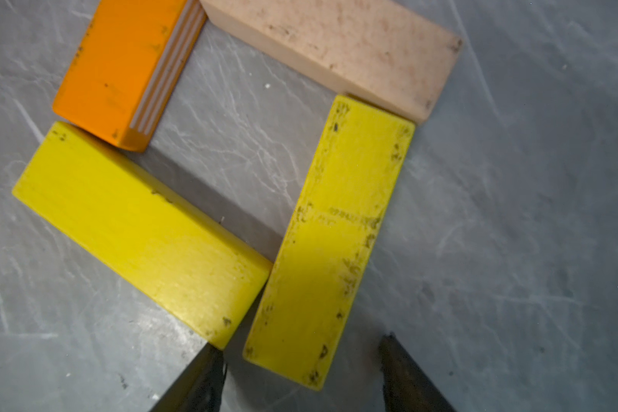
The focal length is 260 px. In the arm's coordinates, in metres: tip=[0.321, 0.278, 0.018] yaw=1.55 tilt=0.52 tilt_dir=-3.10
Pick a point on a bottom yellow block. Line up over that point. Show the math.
Bottom yellow block: pixel (143, 227)
Going straight down, the gripper lands at: (305, 352)
Offset right in the image ≈ -0.055 m
Offset up in the image ≈ 0.043 m
Image right, in the arm's axes = (cos(yaw), sin(yaw)) = (cos(1.55), sin(1.55)) = (0.021, 1.000)
Image up, in the arm's axes = (-sin(yaw), cos(yaw)) = (-1.000, 0.021)
Move = offset right · image right + offset up · image up = -0.055 · (0.021, 1.000) + 0.043 · (-1.000, 0.021) = (-0.044, -0.054) m
New position = tip + move = (0.321, 0.278) + (-0.044, -0.054) = (0.277, 0.224) m
Distance to move = √((-0.044)² + (-0.054)²) = 0.070 m
Lined up before moving (within 0.02 m)? 0.070 ≥ 0.02, so no
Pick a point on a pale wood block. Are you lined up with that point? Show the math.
Pale wood block: pixel (333, 44)
Going straight down, the gripper lands at: (305, 352)
Offset right in the image ≈ 0.010 m
Offset up in the image ≈ 0.101 m
Image right, in the arm's axes = (cos(yaw), sin(yaw)) = (cos(1.55), sin(1.55)) = (0.021, 1.000)
Image up, in the arm's axes = (-sin(yaw), cos(yaw)) = (-1.000, 0.021)
Move = offset right · image right + offset up · image up = 0.010 · (0.021, 1.000) + 0.101 · (-1.000, 0.021) = (-0.101, 0.012) m
New position = tip + move = (0.321, 0.278) + (-0.101, 0.012) = (0.220, 0.290) m
Distance to move = √((-0.101)² + 0.012²) = 0.102 m
Lined up (within 0.02 m)? 0.102 ≥ 0.02, so no
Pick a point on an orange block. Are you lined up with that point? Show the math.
Orange block: pixel (122, 60)
Going straight down, the gripper lands at: (305, 352)
Offset right in the image ≈ -0.063 m
Offset up in the image ≈ 0.097 m
Image right, in the arm's axes = (cos(yaw), sin(yaw)) = (cos(1.55), sin(1.55)) = (0.021, 1.000)
Image up, in the arm's axes = (-sin(yaw), cos(yaw)) = (-1.000, 0.021)
Move = offset right · image right + offset up · image up = -0.063 · (0.021, 1.000) + 0.097 · (-1.000, 0.021) = (-0.098, -0.061) m
New position = tip + move = (0.321, 0.278) + (-0.098, -0.061) = (0.223, 0.217) m
Distance to move = √((-0.098)² + (-0.061)²) = 0.115 m
Lined up (within 0.02 m)? 0.115 ≥ 0.02, so no
